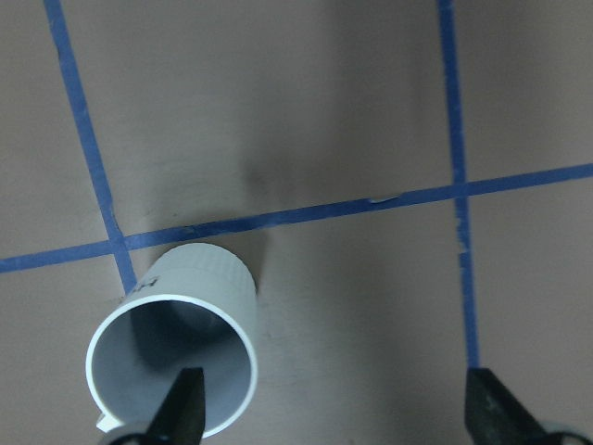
Find which of the surface at (405, 57) and the surface at (512, 309) lies farther from the camera. -> Looks like the surface at (512, 309).
Say which is more distant from the camera: the surface at (143, 92) or the surface at (550, 389). -> The surface at (550, 389) is farther.
camera to the surface at (412, 252) distance pls -> Roughly 26.7 centimetres.
Length of the straight line joining the surface at (184, 284) and the surface at (550, 389)? -> My estimate is 26.4 centimetres.
